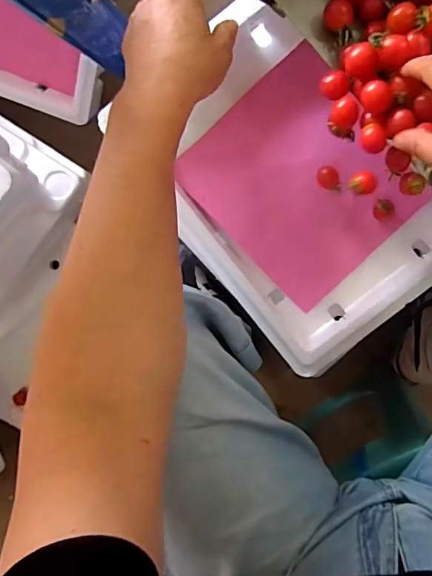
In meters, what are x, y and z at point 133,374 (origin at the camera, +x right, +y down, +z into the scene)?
(-0.044, 0.049, 0.283)

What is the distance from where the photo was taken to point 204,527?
1.236 ft

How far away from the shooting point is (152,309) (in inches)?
11.70

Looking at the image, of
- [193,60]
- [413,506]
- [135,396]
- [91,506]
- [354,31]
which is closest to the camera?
[91,506]

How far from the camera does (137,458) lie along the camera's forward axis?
0.270m

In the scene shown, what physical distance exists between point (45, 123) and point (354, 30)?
52.9cm

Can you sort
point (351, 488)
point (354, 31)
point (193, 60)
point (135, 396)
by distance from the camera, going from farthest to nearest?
point (351, 488), point (354, 31), point (193, 60), point (135, 396)

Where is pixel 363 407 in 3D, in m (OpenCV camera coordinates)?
(0.255, 0.196, 0.726)

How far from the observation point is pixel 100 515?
237 mm

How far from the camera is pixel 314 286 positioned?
0.492 meters

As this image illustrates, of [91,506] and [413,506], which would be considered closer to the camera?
[91,506]

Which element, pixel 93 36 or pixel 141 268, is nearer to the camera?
pixel 141 268

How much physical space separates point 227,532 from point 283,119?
0.384 metres

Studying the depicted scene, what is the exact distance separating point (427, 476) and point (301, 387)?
329mm

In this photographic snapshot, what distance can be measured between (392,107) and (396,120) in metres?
0.011

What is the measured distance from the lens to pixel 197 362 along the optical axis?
0.360 m

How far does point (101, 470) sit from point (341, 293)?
33.1cm

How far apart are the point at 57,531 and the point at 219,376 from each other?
170mm

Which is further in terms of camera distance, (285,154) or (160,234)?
(285,154)

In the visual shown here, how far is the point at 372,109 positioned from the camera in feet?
1.097

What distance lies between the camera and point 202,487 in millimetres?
365

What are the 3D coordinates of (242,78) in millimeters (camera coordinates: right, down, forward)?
(34, -231, 464)

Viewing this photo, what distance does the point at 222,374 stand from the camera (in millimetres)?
384
